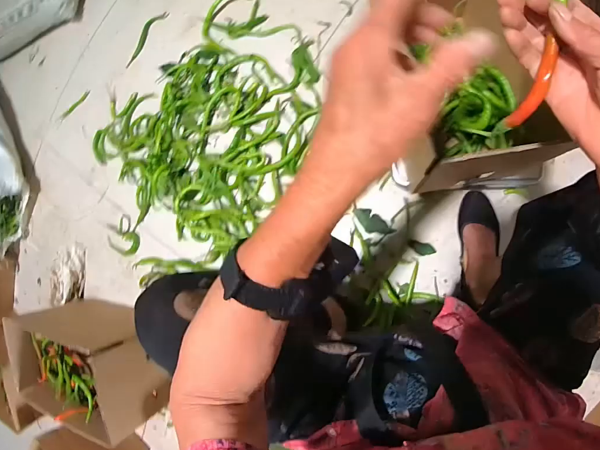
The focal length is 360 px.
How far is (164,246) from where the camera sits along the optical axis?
858 millimetres

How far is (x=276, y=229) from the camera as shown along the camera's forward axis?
0.216m

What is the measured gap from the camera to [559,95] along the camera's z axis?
18.0cm

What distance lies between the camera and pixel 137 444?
0.896 metres

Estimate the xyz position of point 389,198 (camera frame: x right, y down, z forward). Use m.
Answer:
(0.180, -0.055, 0.718)

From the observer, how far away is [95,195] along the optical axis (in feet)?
2.968

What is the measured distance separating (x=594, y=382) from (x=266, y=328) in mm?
863

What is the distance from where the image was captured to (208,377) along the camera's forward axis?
0.253 meters

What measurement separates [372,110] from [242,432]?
0.804ft

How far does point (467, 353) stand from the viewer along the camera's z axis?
0.361m

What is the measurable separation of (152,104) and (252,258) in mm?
816

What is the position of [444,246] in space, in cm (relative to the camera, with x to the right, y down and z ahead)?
(29.0, 4.3, 68.9)

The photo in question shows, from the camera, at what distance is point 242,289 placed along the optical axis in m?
0.228

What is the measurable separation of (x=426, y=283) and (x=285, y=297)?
0.538 metres

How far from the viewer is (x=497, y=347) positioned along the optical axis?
363mm

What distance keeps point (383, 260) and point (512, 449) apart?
0.518 m

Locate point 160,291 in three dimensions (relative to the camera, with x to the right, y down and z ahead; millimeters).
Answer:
(-163, 74, 389)
